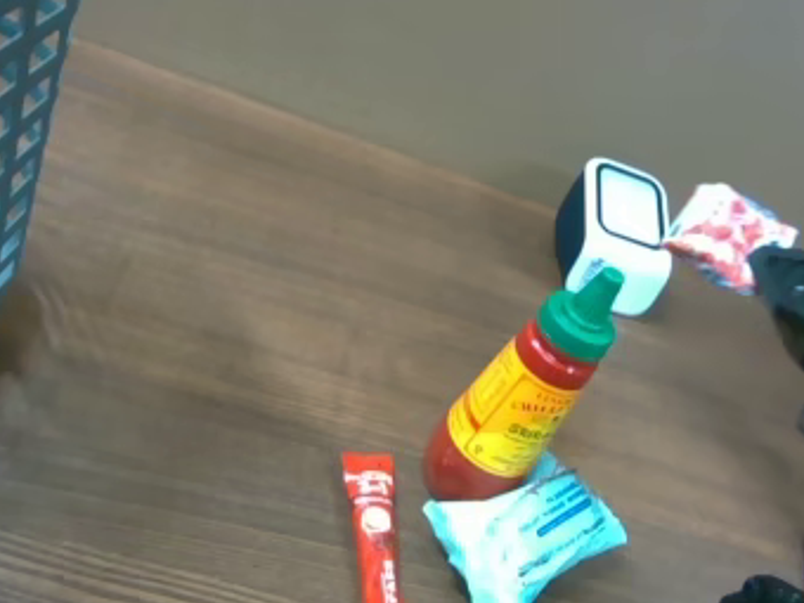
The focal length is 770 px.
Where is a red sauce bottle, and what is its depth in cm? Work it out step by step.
Pixel: (500, 424)
Opposite edges: (492, 362), (567, 411)
Span in the image = √((567 - 492)² + (411 - 362)²) = 90 px
Physical span ≈ 4.9 cm
Distance from the camera = focal length × physical span / span in the image = 770 × 4.9 / 90 = 41.9 cm
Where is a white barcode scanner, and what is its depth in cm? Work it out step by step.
Pixel: (611, 221)
Opposite edges: (562, 210), (671, 262)
Span in the image = √((671 - 562)² + (262 - 210)²) = 121 px
Physical span ≈ 11.0 cm
Distance from the camera = focal length × physical span / span in the image = 770 × 11.0 / 121 = 70.0 cm
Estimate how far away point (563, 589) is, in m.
0.47
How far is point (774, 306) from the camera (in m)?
0.46
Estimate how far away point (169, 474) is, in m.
0.43
